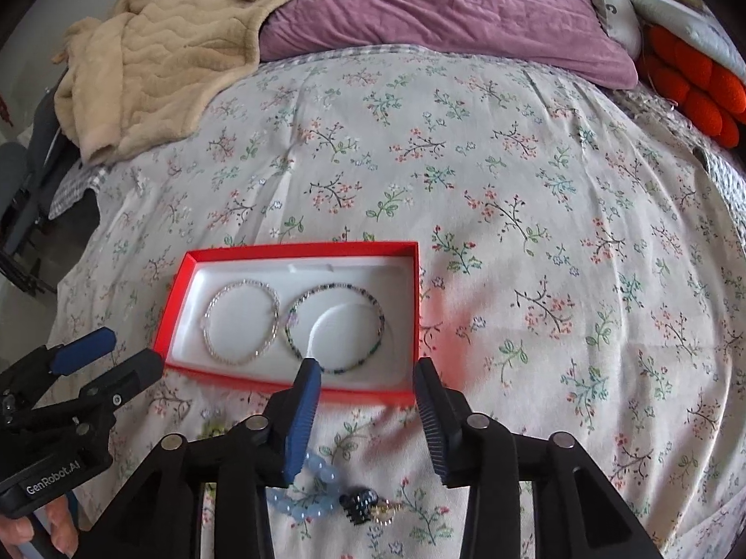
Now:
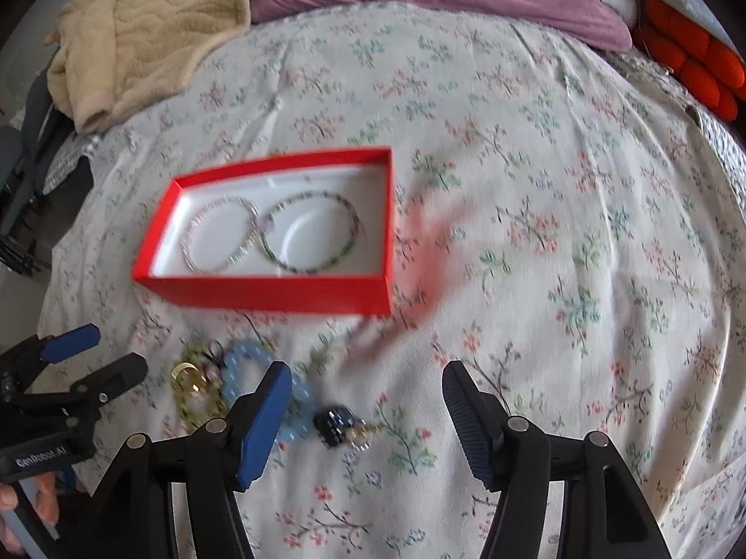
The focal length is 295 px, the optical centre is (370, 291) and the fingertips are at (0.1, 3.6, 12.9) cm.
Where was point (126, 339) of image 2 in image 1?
[143, 410]
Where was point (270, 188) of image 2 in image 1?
[291, 274]
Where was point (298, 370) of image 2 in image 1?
[323, 454]
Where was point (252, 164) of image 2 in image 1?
[271, 246]
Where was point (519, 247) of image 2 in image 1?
[536, 333]
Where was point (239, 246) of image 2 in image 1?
[263, 340]
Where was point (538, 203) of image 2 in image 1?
[555, 283]
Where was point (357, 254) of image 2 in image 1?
[383, 354]
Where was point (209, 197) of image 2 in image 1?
[227, 276]
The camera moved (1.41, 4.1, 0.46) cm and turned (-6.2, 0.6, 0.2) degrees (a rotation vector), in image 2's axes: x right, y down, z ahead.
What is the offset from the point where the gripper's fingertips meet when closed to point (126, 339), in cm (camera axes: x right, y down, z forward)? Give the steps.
In image 1: (143, 410)
Lens distortion: too large to triangulate
Estimated depth ~ 20.3 cm
Right of the camera ~ -22.8 cm
Down from the camera ~ 4.5 cm
Offset = (right, down, depth) - fingertips = (-22.8, 4.5, 20.3) - (0.1, 3.6, 12.9) = (-22.9, 0.9, 7.4) cm
Between the fingers? no
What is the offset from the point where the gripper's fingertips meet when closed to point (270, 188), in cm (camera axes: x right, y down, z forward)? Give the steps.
In image 1: (291, 274)
Lens distortion: too large to triangulate
Estimated depth ~ 19.5 cm
Right of the camera ~ -7.2 cm
Down from the camera ~ -7.5 cm
Offset = (right, down, depth) - fingertips = (-7.2, -7.5, 19.5) - (0.1, 3.6, 12.9) = (-7.3, -11.1, 6.6) cm
Between the fingers? no
